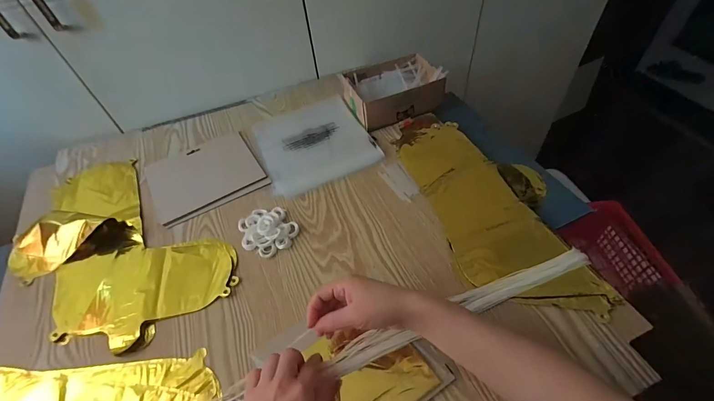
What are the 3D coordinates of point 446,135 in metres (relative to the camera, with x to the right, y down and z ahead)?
(0.176, -0.127, 0.653)

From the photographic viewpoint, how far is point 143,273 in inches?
20.07

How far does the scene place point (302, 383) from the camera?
1.116ft

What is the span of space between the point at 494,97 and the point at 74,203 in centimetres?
113.2

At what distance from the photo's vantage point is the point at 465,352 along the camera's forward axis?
0.353 m

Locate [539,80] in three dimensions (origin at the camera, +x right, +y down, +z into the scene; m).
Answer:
(0.561, -0.369, 1.024)

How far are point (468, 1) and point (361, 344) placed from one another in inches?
36.10

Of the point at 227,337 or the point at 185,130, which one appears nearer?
the point at 227,337

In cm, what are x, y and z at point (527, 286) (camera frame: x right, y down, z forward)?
(23.2, 11.8, 45.5)

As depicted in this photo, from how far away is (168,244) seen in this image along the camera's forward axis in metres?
0.547

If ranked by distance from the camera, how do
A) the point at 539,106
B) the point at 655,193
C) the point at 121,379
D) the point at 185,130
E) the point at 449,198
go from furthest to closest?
the point at 539,106 > the point at 655,193 > the point at 185,130 > the point at 449,198 > the point at 121,379

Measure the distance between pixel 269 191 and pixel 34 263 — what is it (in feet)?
1.248

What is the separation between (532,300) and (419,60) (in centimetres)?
53.9

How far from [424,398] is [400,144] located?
0.441 metres

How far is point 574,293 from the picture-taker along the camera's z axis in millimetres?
447

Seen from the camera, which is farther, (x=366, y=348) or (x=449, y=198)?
(x=449, y=198)

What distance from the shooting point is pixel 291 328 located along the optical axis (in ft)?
1.460

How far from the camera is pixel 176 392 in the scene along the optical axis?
406 millimetres

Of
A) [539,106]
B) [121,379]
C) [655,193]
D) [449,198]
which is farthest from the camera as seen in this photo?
[539,106]

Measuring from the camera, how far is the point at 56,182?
65.8cm

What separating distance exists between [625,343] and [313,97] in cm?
70.6

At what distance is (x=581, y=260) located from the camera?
1.528 ft

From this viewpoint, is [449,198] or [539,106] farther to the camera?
[539,106]
